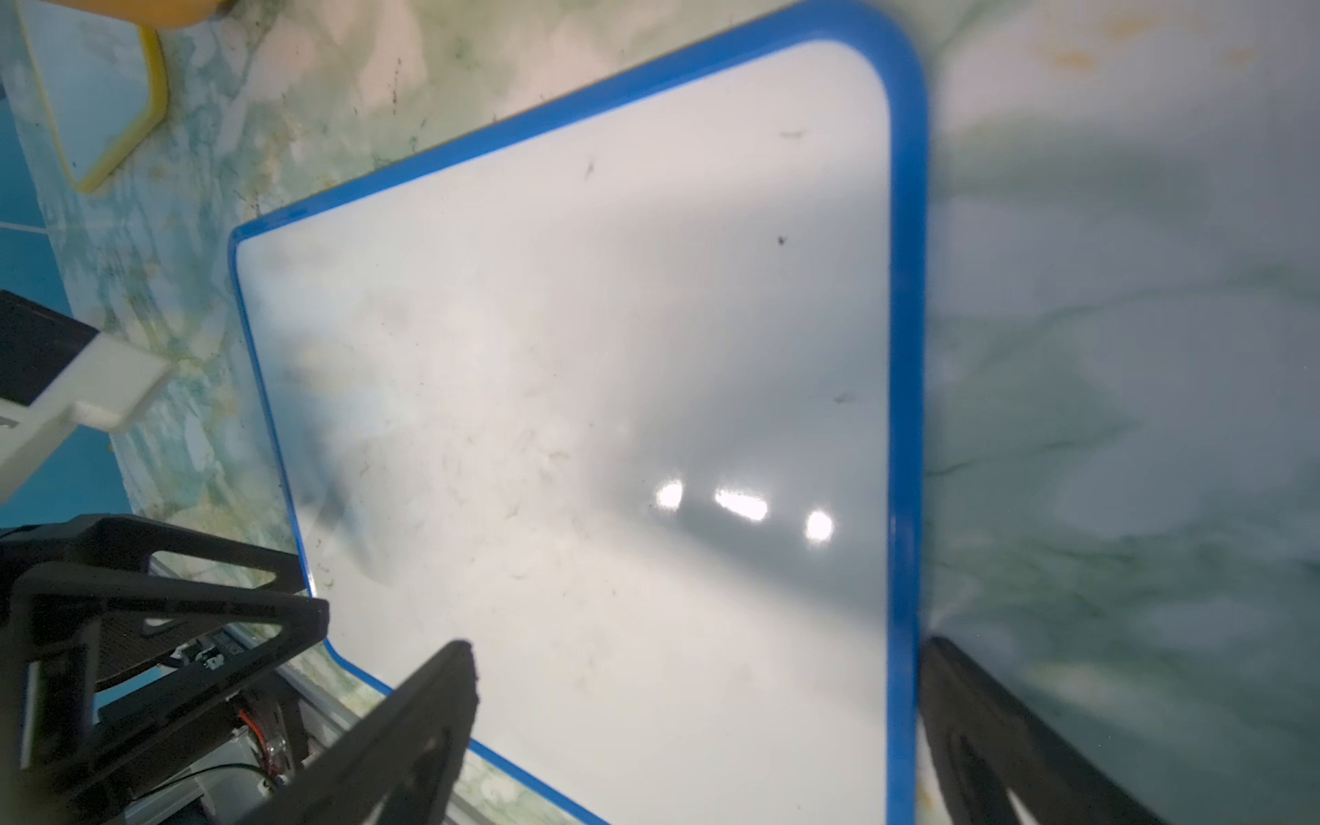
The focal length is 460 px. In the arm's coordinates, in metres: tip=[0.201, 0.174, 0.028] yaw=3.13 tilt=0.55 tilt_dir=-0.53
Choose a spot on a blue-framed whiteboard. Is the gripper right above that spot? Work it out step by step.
Blue-framed whiteboard: at (584, 331)
Where the gripper would land: (727, 603)
Error right in the image ≈ -0.041 m
Error up in the image ≈ 0.063 m
Image right, in the arm's axes = (cos(yaw), sin(yaw)) = (cos(3.13), sin(3.13)) = (-1.000, 0.012)
Image up, in the arm's axes = (-sin(yaw), cos(yaw)) = (-0.012, -1.000)
Move = error right × image right + error up × image up = -0.041 × (-1.000, 0.012) + 0.063 × (-0.012, -1.000) = (0.040, -0.063) m
New position = tip + move = (0.201, 0.174) + (0.040, -0.063) = (0.241, 0.111) m
Length of the move = √(0.040² + (-0.063)²) = 0.075 m
Lined up (within 0.02 m)? 0.075 ≥ 0.02, so no
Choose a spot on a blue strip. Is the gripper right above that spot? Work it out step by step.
Blue strip: at (680, 67)
Where the gripper would land: (727, 603)
Error right in the image ≈ -0.012 m
Error up in the image ≈ 0.114 m
Image right, in the arm's axes = (cos(yaw), sin(yaw)) = (cos(3.13), sin(3.13)) = (-1.000, 0.012)
Image up, in the arm's axes = (-sin(yaw), cos(yaw)) = (-0.012, -1.000)
Move = error right × image right + error up × image up = -0.012 × (-1.000, 0.012) + 0.114 × (-0.012, -1.000) = (0.011, -0.114) m
New position = tip + move = (0.201, 0.174) + (0.011, -0.114) = (0.212, 0.060) m
Length of the move = √(0.011² + (-0.114)²) = 0.115 m
Lined up (within 0.02 m)? 0.115 ≥ 0.02, so no
